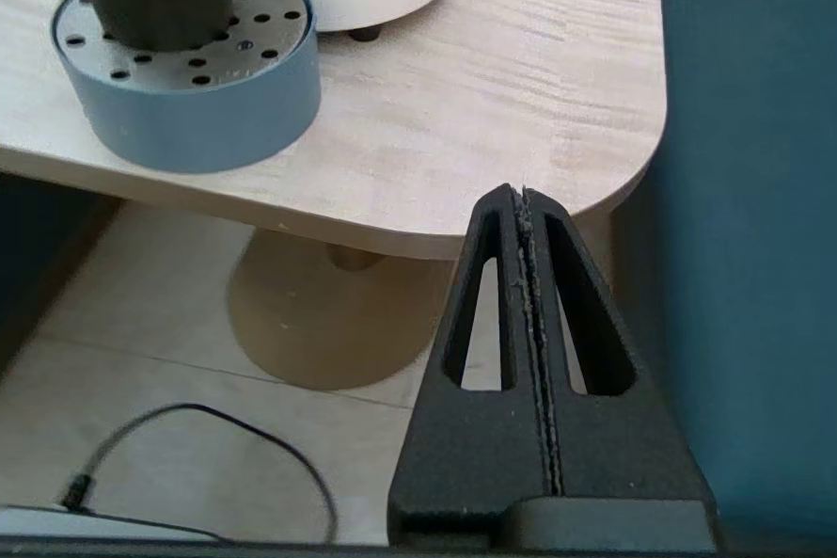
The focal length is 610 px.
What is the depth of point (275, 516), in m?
0.871
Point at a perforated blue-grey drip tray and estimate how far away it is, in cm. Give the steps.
Position in the image: (197, 111)
Endpoints: (76, 92), (316, 47)
Size in the image = √((316 − 76)² + (92 − 47)²) = 244 px
Physical size ≈ 11.1 cm
Distance = focal length × physical size / size in the image = 610 × 11.1 / 244 = 27.8 cm
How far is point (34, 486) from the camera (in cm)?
86.3
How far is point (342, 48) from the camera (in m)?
0.370
